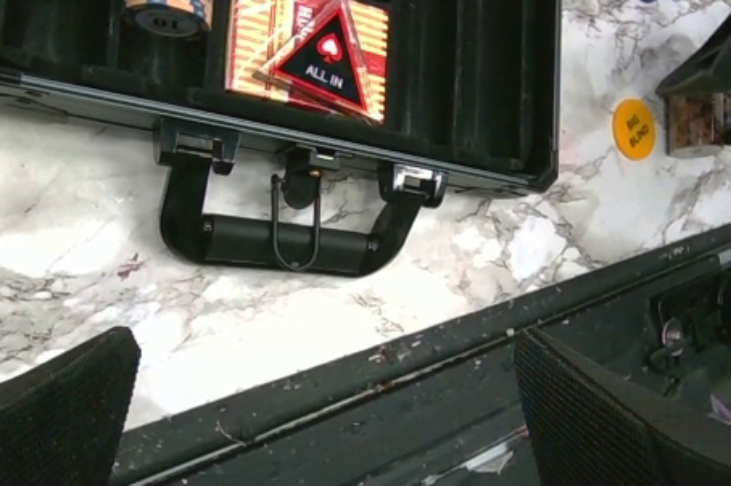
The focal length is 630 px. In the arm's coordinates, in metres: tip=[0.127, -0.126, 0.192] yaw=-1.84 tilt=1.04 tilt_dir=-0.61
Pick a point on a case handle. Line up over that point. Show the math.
Case handle: at (210, 238)
Spot straight below the gripper: (149, 325)
Error right in the picture ≈ 0.023 m
Error up in the picture ≈ 0.042 m
Picture right, in the arm's axes = (cos(yaw), sin(yaw)) = (cos(-1.84), sin(-1.84)) = (-0.266, -0.964)
Picture up, in the arm's axes = (-sin(yaw), cos(yaw)) = (0.964, -0.266)
Move = error right × picture right + error up × picture up = 0.023 × (-0.266, -0.964) + 0.042 × (0.964, -0.266) = (0.034, -0.033) m
Goal = tip + move = (0.127, -0.126) + (0.034, -0.033) = (0.161, -0.159) m
Length of the move = √(0.034² + (-0.033)²) = 0.047 m
Lined up before moving (within 0.02 m)? 0.047 ≥ 0.02, so no
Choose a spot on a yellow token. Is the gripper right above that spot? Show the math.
Yellow token: at (631, 118)
Spot straight below the gripper: (149, 325)
Error right in the picture ≈ 0.370 m
Error up in the picture ≈ 0.161 m
Picture right, in the arm's axes = (cos(yaw), sin(yaw)) = (cos(-1.84), sin(-1.84)) = (-0.266, -0.964)
Picture up, in the arm's axes = (-sin(yaw), cos(yaw)) = (0.964, -0.266)
Move = error right × picture right + error up × picture up = 0.370 × (-0.266, -0.964) + 0.161 × (0.964, -0.266) = (0.057, -0.400) m
Goal = tip + move = (0.127, -0.126) + (0.057, -0.400) = (0.184, -0.526) m
Length of the move = √(0.057² + (-0.400)²) = 0.404 m
Lined up (within 0.02 m)? 0.404 ≥ 0.02, so no
